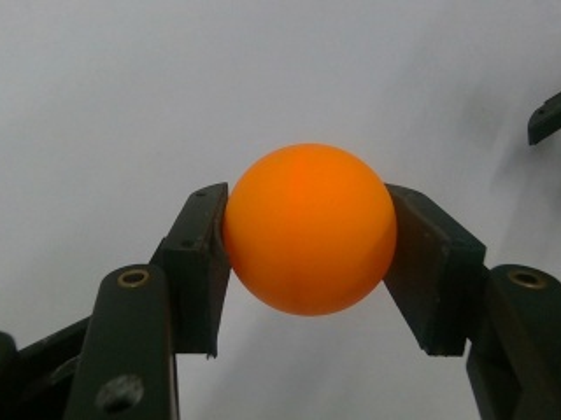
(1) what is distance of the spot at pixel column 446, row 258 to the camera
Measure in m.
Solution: 0.075 m
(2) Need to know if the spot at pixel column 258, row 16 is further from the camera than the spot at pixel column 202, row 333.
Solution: yep
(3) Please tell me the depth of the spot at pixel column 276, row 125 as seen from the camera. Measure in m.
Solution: 0.229 m
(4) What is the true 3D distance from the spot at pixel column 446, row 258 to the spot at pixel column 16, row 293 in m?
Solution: 0.180 m
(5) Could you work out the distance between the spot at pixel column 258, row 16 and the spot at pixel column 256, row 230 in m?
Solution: 0.224 m
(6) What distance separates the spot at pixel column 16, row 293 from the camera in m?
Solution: 0.167 m
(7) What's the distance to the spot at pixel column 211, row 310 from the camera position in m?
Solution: 0.079 m
